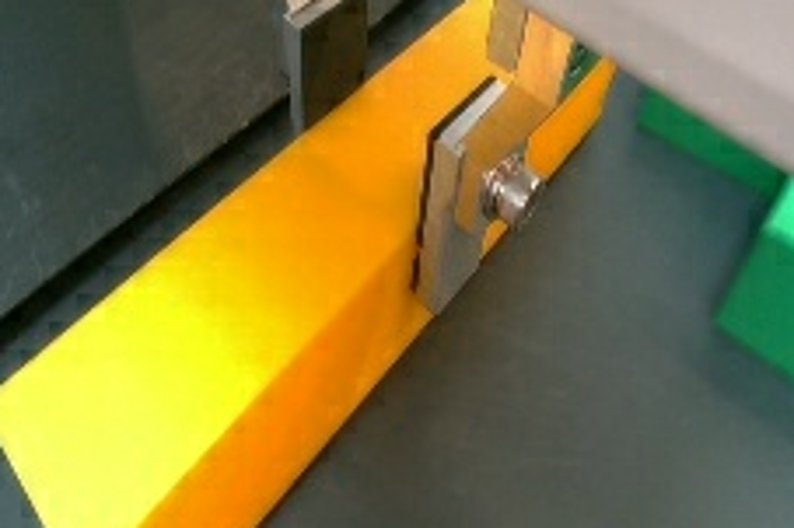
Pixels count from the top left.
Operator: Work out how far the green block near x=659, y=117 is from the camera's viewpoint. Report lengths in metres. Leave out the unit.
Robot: 0.200
